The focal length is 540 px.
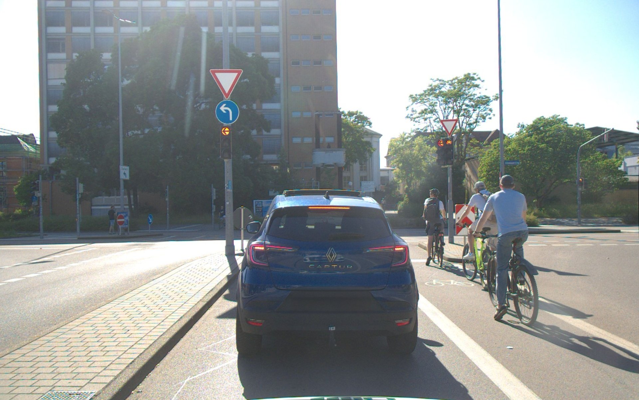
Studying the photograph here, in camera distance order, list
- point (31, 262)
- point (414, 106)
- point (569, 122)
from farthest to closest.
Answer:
point (414, 106)
point (569, 122)
point (31, 262)

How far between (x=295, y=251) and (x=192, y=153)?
4953 centimetres

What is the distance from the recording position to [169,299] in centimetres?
758

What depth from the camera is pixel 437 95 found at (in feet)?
228

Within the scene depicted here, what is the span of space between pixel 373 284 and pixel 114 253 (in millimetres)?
14420

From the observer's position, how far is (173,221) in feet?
169

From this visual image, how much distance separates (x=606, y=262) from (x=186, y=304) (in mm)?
10356

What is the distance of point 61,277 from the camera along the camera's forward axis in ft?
36.9

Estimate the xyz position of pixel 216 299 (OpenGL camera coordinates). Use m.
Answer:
(-1.61, -1.46, -7.99)

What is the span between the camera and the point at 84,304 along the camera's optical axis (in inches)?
318

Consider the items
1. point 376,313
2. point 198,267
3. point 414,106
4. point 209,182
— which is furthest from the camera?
point 414,106

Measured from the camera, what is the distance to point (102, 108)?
49.0m

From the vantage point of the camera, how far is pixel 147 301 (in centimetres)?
744

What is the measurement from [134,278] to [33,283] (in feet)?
6.59

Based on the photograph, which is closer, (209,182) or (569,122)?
(569,122)

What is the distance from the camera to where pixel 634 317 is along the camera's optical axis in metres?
7.12

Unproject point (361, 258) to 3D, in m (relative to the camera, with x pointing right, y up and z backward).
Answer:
(0.33, -0.54, -4.89)

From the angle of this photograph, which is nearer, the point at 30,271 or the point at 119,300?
the point at 119,300

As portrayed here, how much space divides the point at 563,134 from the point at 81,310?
4240 centimetres

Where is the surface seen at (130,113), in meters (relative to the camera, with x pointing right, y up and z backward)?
(-18.20, 7.42, -50.44)

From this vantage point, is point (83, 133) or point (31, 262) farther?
point (83, 133)

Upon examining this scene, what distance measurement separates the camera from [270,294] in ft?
15.9

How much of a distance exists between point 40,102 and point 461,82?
193 feet
